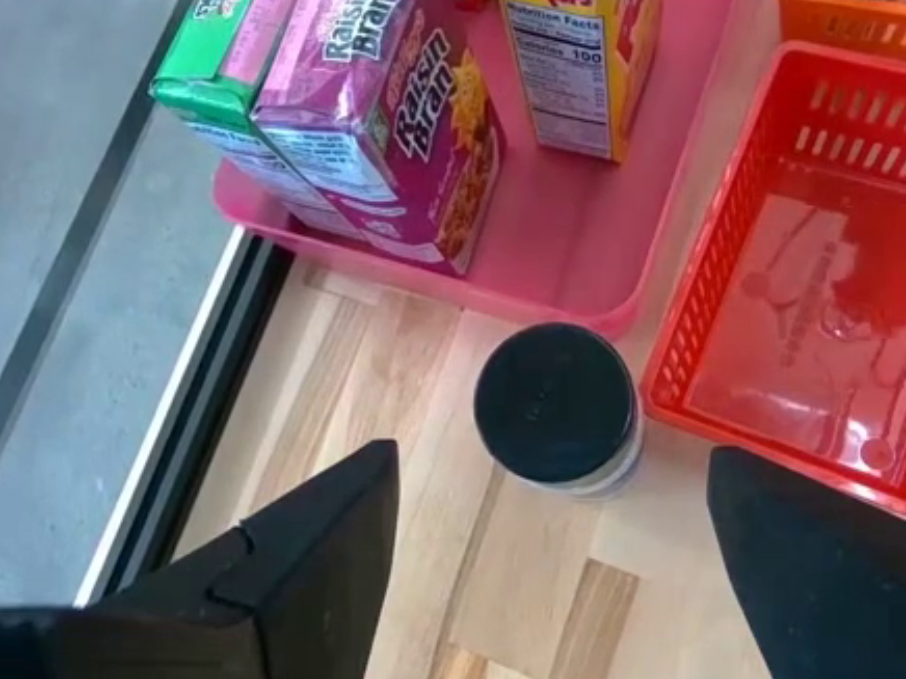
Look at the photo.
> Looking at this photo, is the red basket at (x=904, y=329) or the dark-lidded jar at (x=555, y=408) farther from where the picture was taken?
The red basket
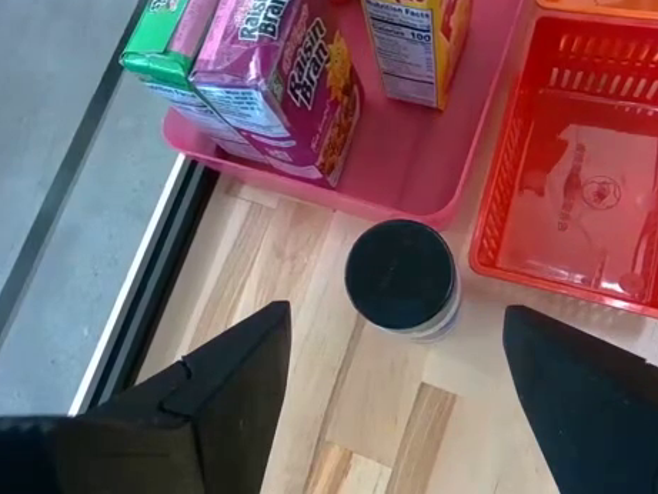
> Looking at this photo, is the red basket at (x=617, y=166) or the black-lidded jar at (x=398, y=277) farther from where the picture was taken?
The red basket
